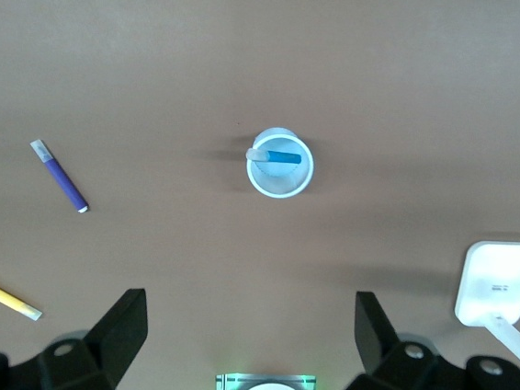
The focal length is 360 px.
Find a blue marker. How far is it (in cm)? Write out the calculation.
Position in the image: (48, 159)
Endpoints: (34, 141), (85, 211)
Apparent size = √((85 − 34)² + (211 − 141)²) = 87 px
Physical size ≈ 13.4 cm
Distance = focal length × physical size ÷ apparent size = 360 × 13.4 ÷ 87 = 55.4 cm
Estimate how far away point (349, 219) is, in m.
0.61
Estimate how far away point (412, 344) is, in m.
0.11
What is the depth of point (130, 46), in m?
0.53
